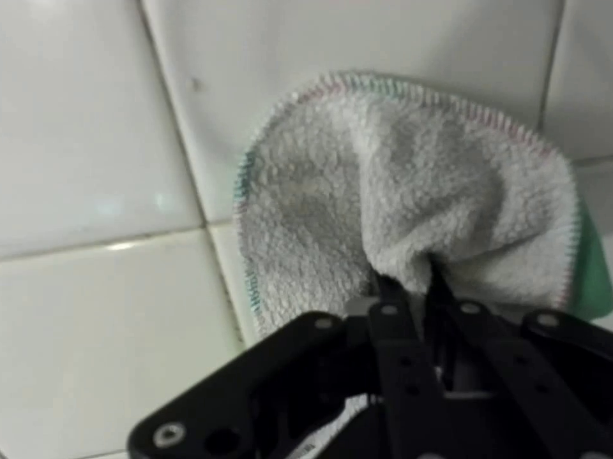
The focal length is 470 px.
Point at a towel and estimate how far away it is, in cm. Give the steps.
Pixel: (396, 177)
Edge pixels: (235, 208), (576, 189)
Size in the image = sqrt((576 - 235)^2 + (208 - 189)^2) = 342 px
True size: about 10.8 cm
Distance from the camera = focal length * true size / size in the image = 470 * 10.8 / 342 = 14.8 cm
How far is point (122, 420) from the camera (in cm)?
19.9
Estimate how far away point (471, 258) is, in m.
0.157
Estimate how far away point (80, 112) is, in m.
0.124
